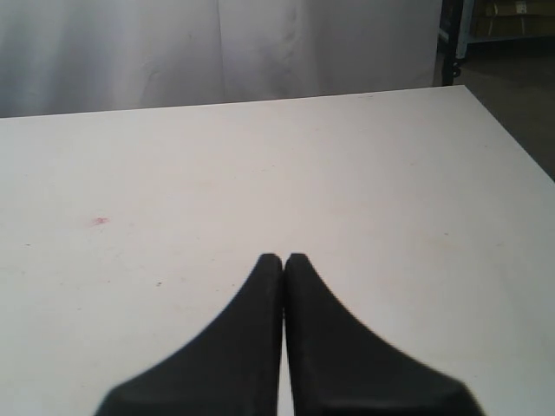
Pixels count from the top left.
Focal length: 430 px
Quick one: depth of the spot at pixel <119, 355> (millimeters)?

About 314 mm from the camera.

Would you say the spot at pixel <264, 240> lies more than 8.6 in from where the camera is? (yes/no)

Yes.

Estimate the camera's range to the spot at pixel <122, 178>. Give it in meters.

Roughly 0.514 m from the viewpoint.

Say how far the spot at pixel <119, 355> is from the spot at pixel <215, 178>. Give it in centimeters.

The distance is about 23.4 cm.

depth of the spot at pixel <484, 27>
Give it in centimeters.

The spot at pixel <484, 27> sits about 233.1 cm away.

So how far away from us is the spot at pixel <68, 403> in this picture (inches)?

Approximately 11.3 in.

